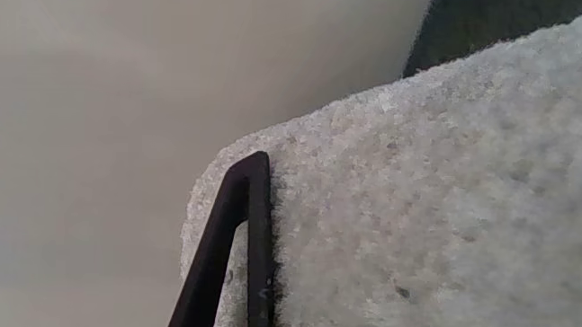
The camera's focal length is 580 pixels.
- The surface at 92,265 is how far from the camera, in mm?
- 236 millimeters
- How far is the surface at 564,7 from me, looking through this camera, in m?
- 0.327 meters
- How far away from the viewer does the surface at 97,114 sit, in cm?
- 18.3 centimeters
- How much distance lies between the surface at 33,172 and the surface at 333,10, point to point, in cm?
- 11.2 centimeters
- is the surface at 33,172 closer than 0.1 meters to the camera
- no
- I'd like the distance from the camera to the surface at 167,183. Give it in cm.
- 21.4 centimeters
